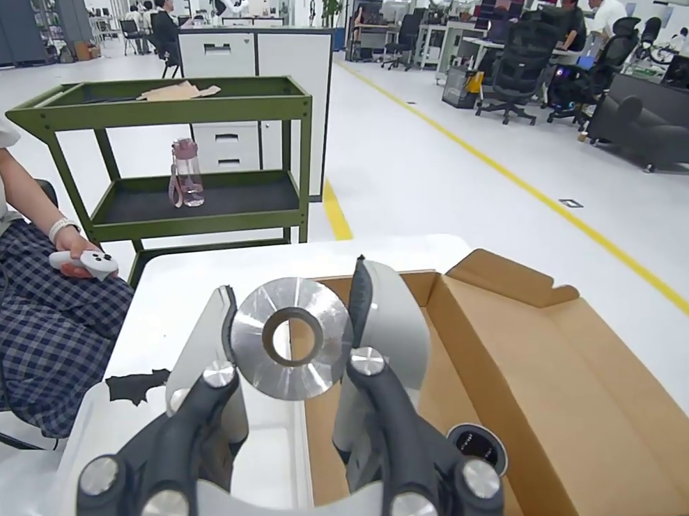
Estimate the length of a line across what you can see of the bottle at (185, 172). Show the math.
True size ~ 21.1 cm
Edge pixels: (184, 138), (186, 205)
Apparent size = sqrt((186 - 184)**2 + (205 - 138)**2) = 67 px
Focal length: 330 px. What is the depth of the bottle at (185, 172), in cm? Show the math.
Depth = focal length * true size / apparent size = 330 * 21.1 / 67 = 103.9 cm
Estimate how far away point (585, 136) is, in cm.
338.5
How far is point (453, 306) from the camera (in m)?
0.432
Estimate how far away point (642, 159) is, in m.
2.946
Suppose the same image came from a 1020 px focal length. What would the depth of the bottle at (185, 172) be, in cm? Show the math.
Depth = focal length * true size / apparent size = 1020 * 21.1 / 67 = 321.2 cm
